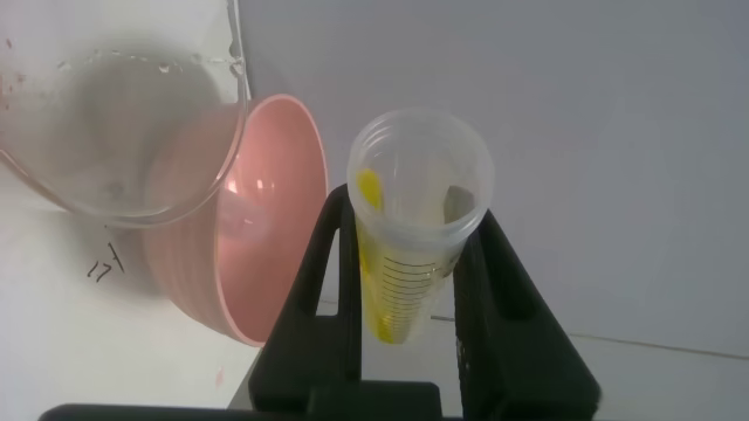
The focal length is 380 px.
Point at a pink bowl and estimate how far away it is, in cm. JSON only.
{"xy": [263, 206], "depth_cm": 28.3}
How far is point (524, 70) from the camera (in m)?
0.269
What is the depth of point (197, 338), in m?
0.271
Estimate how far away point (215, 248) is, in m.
0.162
